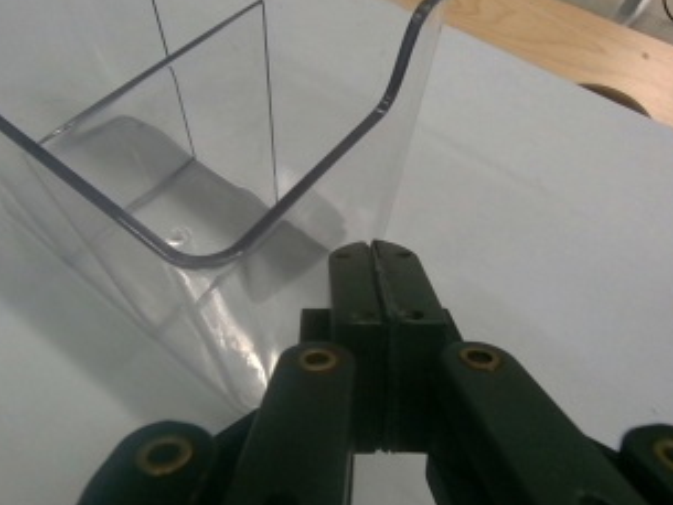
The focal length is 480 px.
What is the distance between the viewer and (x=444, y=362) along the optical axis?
0.070m

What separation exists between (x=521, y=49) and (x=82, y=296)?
9.81 inches

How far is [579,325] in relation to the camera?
15.6 cm

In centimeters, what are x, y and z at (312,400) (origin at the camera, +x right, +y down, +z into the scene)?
(-0.3, 1.9, 6.2)

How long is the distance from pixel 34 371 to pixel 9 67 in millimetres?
144

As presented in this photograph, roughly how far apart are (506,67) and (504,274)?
4.48 inches

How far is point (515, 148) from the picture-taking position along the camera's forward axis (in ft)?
0.644

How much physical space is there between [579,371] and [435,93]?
12.8cm

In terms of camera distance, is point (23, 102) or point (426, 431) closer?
point (426, 431)

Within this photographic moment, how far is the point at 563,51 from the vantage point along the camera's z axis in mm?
266

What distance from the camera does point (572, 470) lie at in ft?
0.166

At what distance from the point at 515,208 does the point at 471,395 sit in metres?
0.131

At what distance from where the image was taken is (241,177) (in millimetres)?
179

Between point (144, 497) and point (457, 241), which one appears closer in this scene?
point (144, 497)

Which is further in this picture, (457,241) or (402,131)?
(402,131)

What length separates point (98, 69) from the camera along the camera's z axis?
207 millimetres

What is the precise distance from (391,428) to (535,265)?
4.35 inches

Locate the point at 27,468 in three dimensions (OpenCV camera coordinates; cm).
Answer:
(-8.1, 5.7, 12.3)

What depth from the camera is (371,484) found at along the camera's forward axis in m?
0.127

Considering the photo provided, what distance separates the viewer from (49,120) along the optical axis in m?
0.189

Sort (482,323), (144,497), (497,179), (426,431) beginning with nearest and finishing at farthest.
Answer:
(144,497) < (426,431) < (482,323) < (497,179)

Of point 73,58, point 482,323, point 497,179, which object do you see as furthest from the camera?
point 73,58

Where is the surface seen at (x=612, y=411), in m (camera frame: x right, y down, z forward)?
(0.081, 0.047, 0.142)
